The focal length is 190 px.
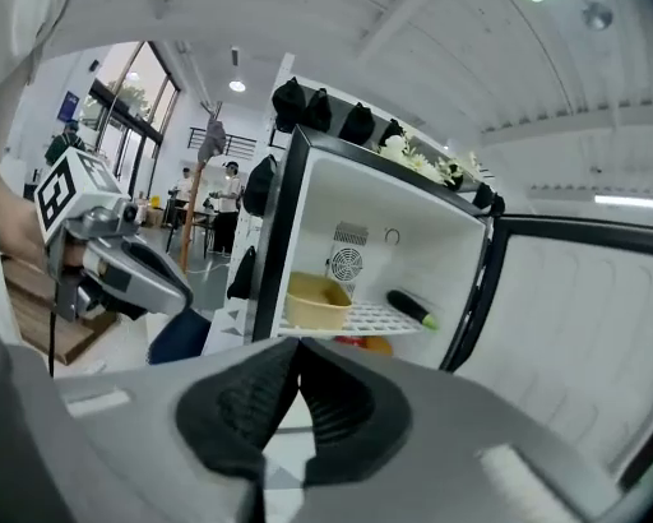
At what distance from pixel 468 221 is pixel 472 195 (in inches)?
67.43

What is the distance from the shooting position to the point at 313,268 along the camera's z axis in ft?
1.499

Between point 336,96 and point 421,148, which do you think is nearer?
point 336,96

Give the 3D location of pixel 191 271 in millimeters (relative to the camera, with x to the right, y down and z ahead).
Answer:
(-1947, 177, 2413)

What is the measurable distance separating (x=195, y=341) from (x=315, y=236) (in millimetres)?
513

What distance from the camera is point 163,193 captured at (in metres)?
4.047

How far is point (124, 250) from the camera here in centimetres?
12.1

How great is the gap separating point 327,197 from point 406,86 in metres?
2.220

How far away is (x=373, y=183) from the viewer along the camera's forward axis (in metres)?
0.253

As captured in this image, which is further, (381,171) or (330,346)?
(381,171)

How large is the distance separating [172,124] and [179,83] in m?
1.278

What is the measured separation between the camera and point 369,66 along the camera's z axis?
1.350 m

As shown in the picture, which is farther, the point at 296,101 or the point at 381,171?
the point at 296,101

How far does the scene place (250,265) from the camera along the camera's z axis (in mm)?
794

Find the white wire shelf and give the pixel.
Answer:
[383, 322]

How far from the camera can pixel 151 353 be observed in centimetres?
31.6

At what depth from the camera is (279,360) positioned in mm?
95

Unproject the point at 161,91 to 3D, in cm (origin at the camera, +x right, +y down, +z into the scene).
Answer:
(-412.5, -433.3, 271.0)
